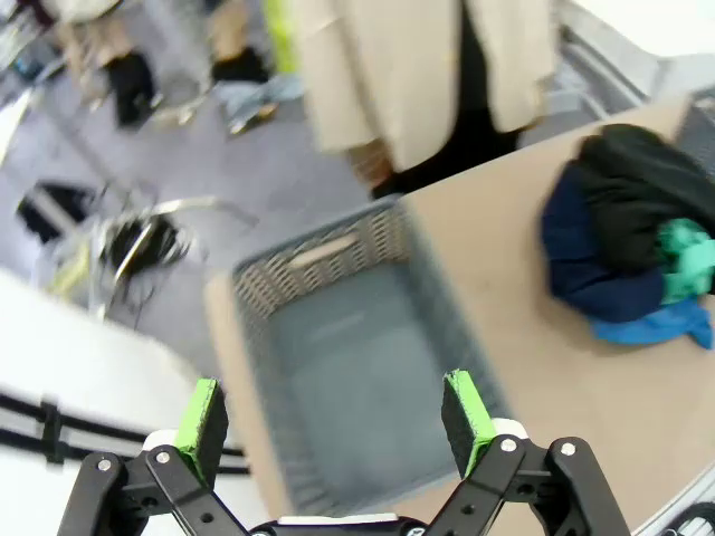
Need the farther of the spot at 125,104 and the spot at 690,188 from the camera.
The spot at 125,104, I'd say.
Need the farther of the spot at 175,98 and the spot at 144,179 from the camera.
The spot at 175,98, I'd say.
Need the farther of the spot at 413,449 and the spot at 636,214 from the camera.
The spot at 413,449, I'd say.
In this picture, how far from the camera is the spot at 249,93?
It's roughly 1.9 m from the lens.
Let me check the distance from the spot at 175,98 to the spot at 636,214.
roughly 2.8 m
